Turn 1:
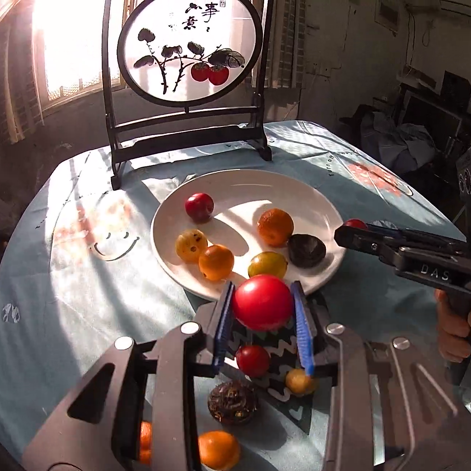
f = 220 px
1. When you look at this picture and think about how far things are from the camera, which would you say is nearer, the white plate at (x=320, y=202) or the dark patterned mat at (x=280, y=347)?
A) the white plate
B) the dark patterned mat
B)
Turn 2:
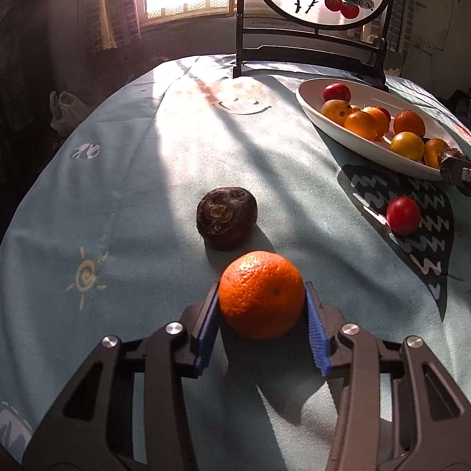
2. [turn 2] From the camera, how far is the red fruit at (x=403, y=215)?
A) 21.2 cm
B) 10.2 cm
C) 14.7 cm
C)
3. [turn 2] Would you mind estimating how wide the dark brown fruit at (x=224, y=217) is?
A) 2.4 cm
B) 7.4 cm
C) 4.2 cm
C)
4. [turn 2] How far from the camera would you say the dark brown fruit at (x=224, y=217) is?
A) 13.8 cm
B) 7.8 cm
A)
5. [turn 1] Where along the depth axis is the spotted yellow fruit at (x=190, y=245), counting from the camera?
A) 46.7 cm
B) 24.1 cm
B)
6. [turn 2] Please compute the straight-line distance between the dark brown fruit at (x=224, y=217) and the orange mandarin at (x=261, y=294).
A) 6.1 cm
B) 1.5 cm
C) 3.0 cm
A)
